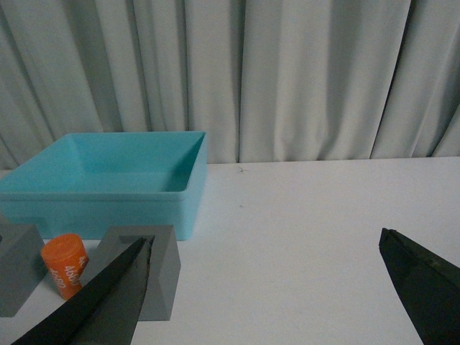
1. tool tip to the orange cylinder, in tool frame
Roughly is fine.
Left by 211 mm, down by 189 mm, forward by 175 mm.
